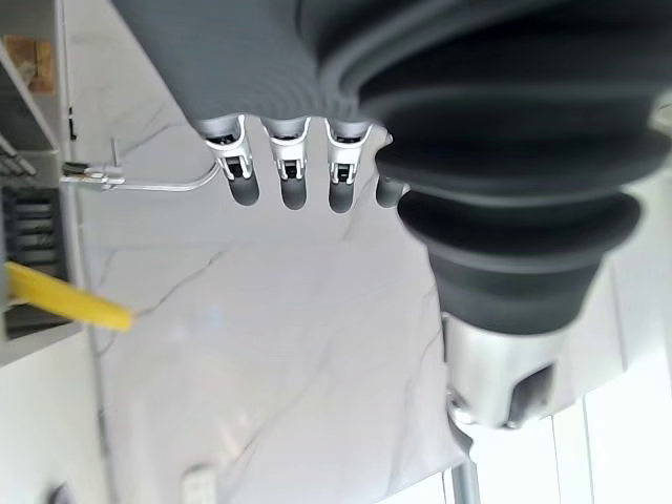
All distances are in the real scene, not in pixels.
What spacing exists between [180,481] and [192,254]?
1.836 feet

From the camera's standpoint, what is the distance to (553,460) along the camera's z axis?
1.48 metres

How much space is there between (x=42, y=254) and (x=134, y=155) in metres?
0.34

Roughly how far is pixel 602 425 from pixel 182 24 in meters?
2.06

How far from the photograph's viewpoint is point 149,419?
782mm

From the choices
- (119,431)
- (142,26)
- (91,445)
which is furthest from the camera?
(119,431)

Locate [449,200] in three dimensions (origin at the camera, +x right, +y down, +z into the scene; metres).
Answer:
(0.023, -0.015, 0.071)

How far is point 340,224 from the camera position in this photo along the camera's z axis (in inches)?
41.51

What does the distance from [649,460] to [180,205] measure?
228.4cm

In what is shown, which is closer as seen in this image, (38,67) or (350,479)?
(38,67)

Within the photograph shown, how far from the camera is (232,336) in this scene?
887mm

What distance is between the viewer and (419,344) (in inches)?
44.92

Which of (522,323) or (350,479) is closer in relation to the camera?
(522,323)

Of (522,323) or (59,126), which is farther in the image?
(59,126)

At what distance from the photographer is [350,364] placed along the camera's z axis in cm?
103.3

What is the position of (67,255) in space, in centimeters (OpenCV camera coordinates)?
(-50.3, -2.6, 60.3)

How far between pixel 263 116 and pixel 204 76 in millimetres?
19

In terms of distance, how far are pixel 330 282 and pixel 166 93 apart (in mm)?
674

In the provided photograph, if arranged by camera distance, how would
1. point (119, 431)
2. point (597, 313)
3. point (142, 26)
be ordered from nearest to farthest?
point (142, 26)
point (119, 431)
point (597, 313)

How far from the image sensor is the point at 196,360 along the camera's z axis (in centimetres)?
84.3

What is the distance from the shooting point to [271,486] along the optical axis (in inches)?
35.48

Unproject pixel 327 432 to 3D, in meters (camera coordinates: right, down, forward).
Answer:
(-0.045, 0.488, 0.985)

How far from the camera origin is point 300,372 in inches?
37.99
